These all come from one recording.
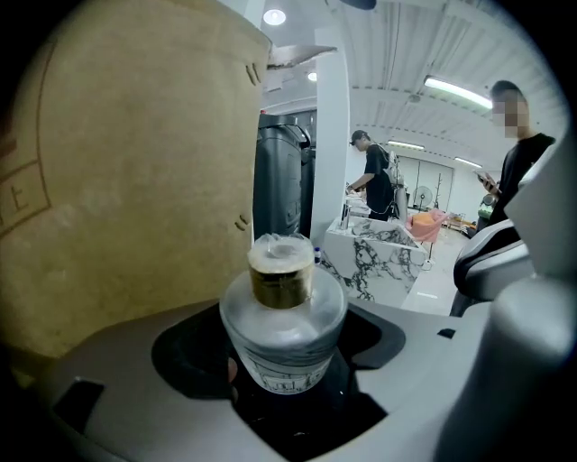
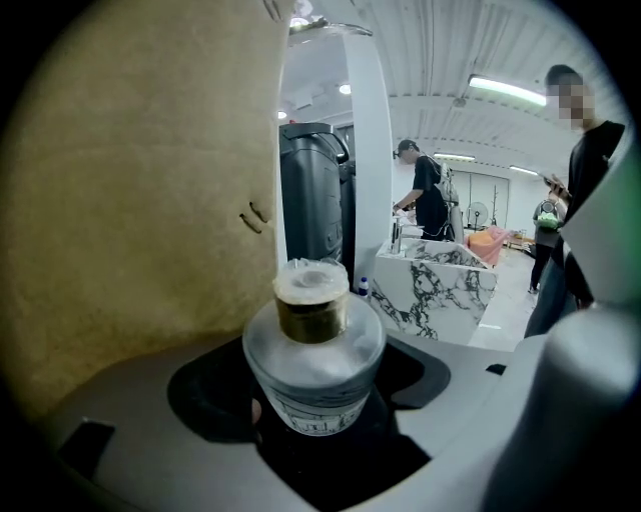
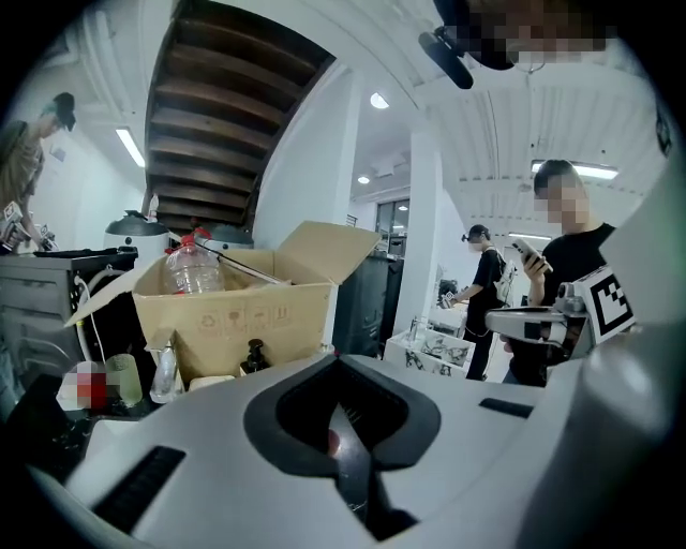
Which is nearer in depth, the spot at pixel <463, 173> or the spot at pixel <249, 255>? spot at pixel <249, 255>
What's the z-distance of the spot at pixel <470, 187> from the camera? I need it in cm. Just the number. 224.9
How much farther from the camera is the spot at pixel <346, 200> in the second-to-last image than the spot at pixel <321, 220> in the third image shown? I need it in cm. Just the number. 33.9
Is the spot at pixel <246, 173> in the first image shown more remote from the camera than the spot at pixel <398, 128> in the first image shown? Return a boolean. False
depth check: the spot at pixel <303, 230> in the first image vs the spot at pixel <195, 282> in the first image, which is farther spot at pixel <303, 230> in the first image
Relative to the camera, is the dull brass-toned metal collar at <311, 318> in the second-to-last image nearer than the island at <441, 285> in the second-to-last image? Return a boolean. True
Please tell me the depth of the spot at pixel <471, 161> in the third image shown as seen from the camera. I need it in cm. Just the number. 168.8
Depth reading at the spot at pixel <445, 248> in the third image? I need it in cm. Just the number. 463.5
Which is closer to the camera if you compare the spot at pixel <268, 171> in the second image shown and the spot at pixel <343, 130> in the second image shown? spot at pixel <268, 171> in the second image shown
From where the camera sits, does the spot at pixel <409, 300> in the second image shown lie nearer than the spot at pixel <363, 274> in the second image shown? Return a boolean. True
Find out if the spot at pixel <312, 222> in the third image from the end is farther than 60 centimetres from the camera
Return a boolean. True
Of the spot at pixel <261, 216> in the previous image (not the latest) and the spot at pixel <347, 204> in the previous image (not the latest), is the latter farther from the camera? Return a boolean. True
